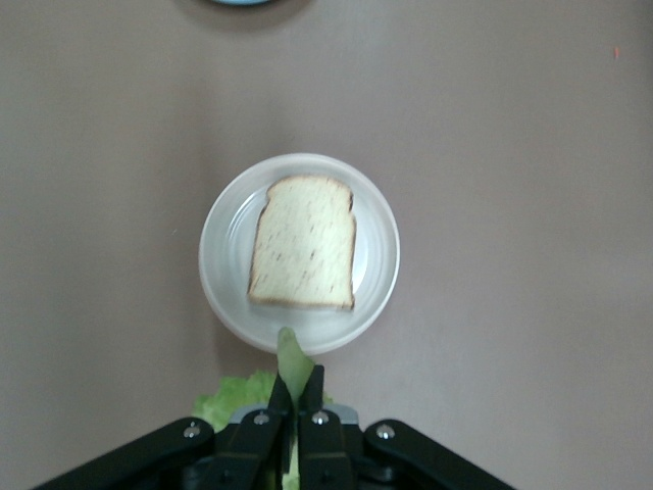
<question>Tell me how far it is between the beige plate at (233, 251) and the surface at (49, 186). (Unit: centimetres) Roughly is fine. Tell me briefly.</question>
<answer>Approximately 22 cm.</answer>
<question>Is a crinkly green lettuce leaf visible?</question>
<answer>Yes.</answer>
